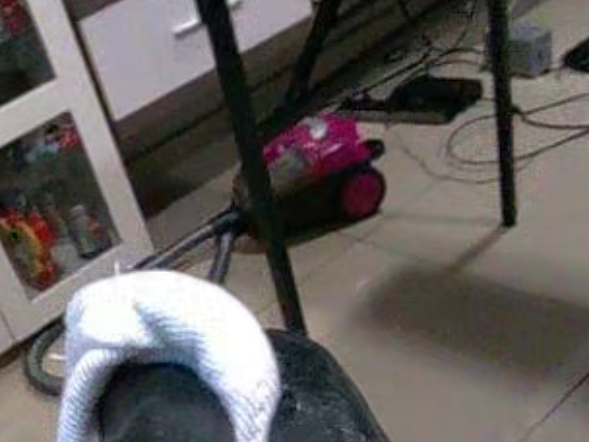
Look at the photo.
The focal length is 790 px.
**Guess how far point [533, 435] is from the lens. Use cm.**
105.6

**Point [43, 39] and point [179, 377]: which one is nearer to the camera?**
point [179, 377]

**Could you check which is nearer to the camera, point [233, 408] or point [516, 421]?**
point [233, 408]

